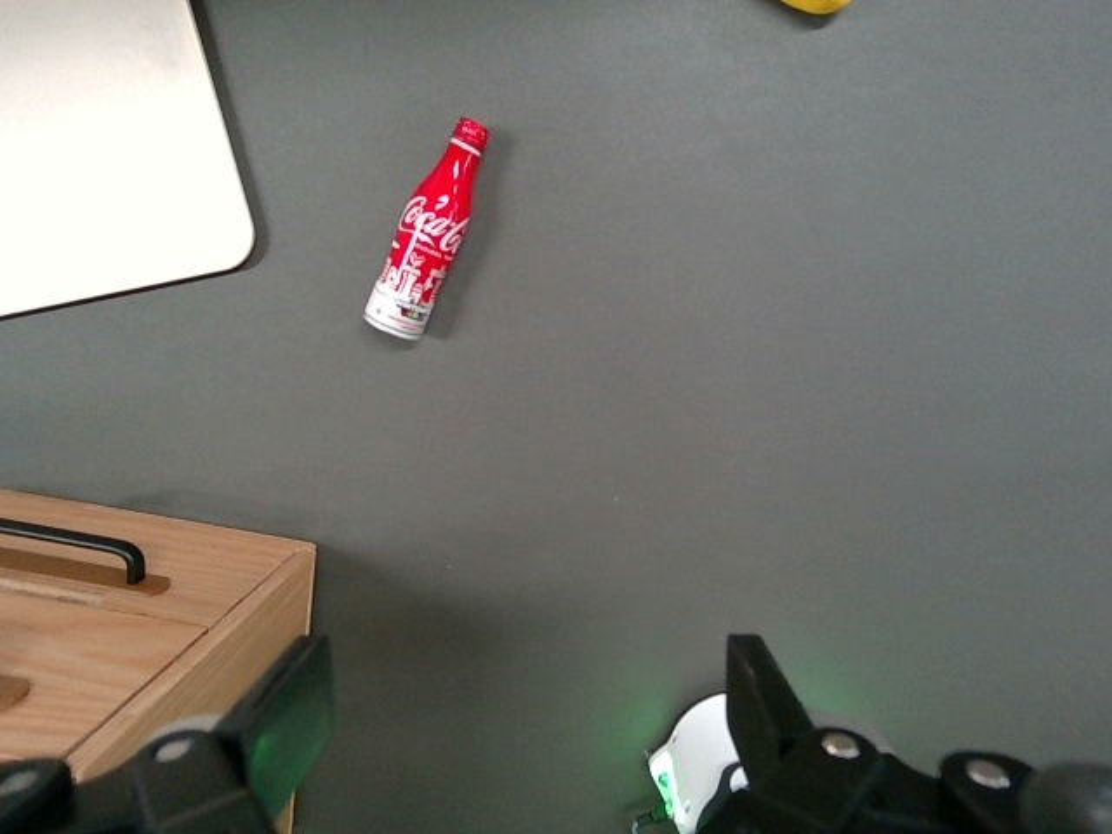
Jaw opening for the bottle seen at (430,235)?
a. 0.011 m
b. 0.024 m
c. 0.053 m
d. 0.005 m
c
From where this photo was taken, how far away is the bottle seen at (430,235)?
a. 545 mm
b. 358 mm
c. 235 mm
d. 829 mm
a
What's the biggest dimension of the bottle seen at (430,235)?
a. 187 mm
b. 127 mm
a
